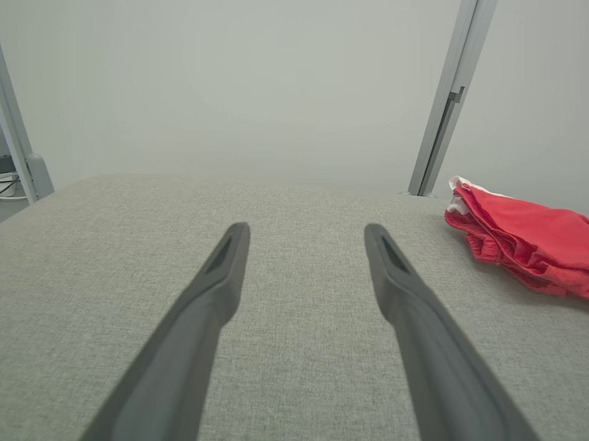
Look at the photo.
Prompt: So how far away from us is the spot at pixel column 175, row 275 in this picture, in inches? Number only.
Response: 10.7

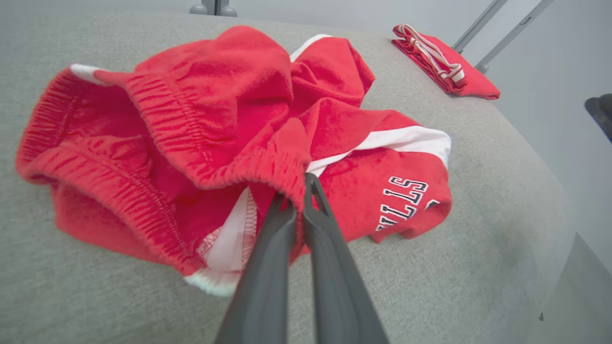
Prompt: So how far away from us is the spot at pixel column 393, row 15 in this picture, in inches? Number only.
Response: 31.1

